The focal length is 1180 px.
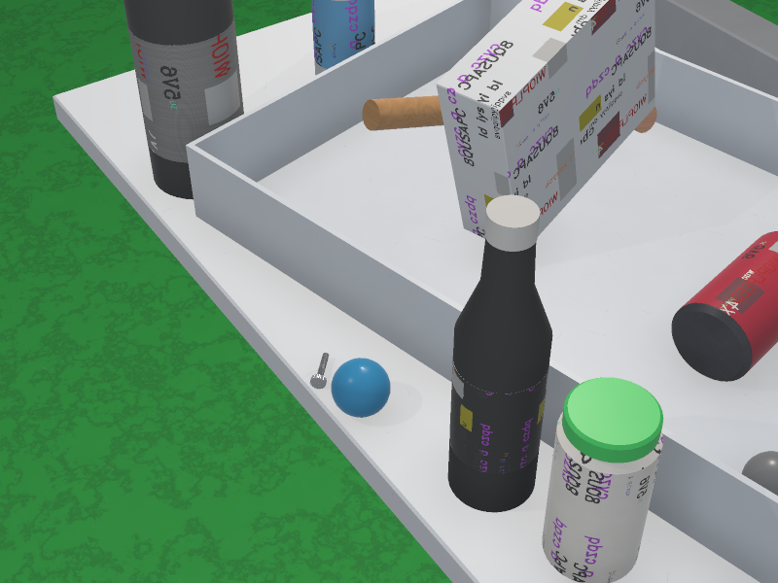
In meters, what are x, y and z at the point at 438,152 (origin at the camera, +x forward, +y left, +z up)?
(1.097, -0.046, 0.130)

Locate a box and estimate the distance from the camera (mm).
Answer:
(547, 101), 877 mm

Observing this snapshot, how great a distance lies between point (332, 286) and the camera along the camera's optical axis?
0.929 meters

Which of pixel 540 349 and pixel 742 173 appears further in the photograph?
pixel 742 173

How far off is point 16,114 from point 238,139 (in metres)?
1.967

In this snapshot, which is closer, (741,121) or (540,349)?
(540,349)

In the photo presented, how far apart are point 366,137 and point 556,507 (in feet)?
1.655

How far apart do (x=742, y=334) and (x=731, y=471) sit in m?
0.144

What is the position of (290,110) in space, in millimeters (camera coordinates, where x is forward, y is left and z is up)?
(1051, 88, 162)

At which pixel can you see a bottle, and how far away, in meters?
(500,366), 0.695 meters

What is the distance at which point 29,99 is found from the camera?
2.857 m

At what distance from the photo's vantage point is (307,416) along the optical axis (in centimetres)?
207.3

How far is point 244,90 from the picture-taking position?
1.185 metres

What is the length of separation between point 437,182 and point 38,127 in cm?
193.3

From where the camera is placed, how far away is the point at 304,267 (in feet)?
3.098

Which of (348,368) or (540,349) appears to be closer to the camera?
(540,349)

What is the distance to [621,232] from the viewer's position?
100.5 cm

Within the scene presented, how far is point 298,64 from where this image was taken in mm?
1223

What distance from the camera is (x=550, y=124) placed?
0.898 m
